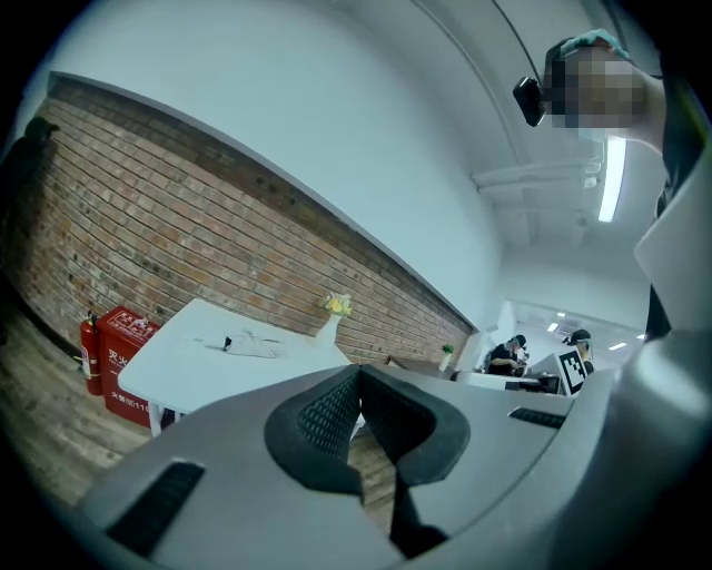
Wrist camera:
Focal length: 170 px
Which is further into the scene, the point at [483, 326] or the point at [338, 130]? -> The point at [483, 326] lies farther out.
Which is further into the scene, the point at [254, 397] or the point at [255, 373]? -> The point at [255, 373] lies farther out.
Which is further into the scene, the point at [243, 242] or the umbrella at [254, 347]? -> The point at [243, 242] lies farther out.
